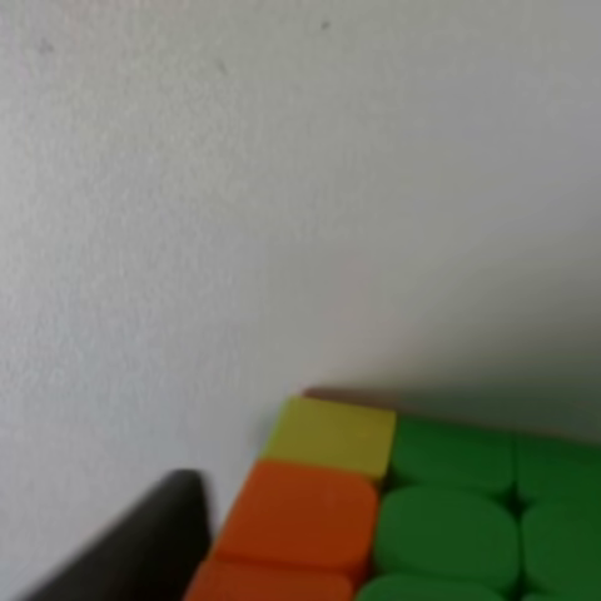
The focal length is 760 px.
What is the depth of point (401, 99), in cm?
11.2
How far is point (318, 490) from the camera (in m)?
0.108
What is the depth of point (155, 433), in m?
0.140
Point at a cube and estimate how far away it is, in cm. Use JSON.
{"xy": [440, 513], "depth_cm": 10.6}
